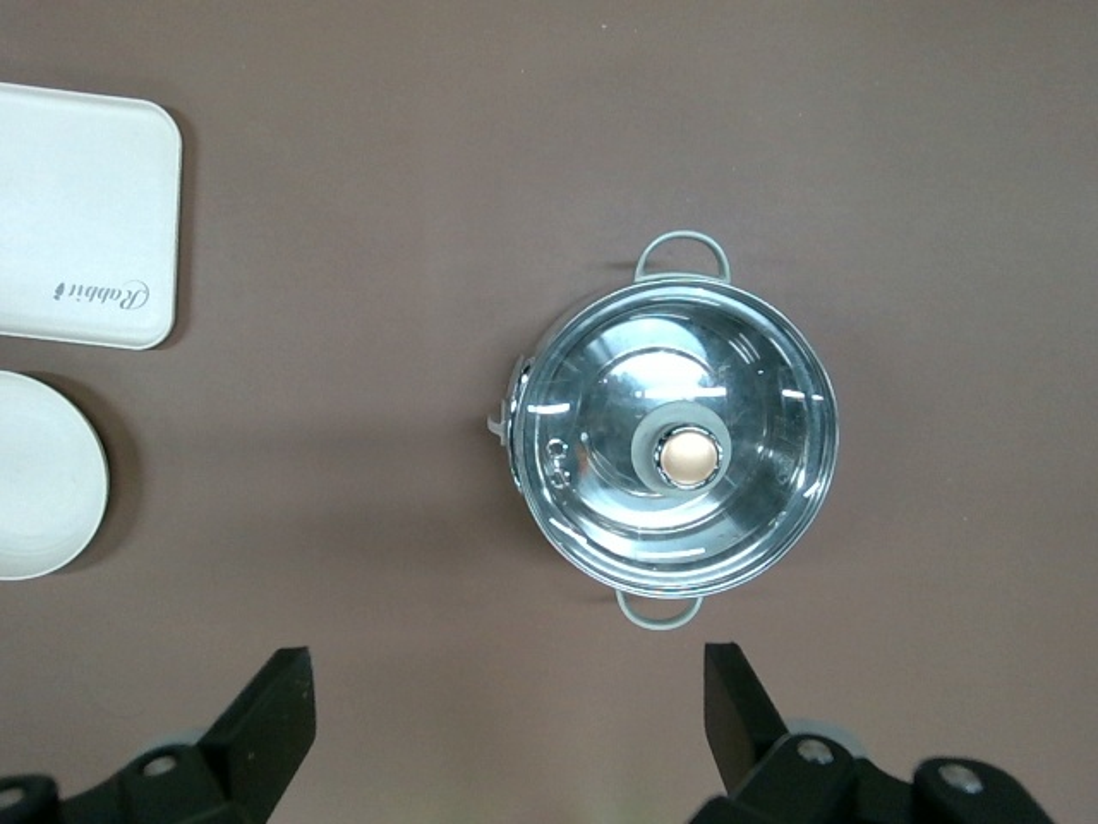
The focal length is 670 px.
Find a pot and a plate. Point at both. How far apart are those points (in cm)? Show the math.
Pot: at (664, 428), depth ≈ 45.7 cm
Plate: at (52, 450), depth ≈ 61.5 cm
Gap across the image ≈ 54.6 cm
Depth gap = 61.5 - 45.7 = 15.8 cm
Straight-line distance = √(gap across the image² + depth gap²) = √(54.6² + 15.8²) = 56.8 cm
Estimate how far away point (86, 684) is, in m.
0.656
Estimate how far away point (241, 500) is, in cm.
63.4
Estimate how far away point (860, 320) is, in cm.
60.8
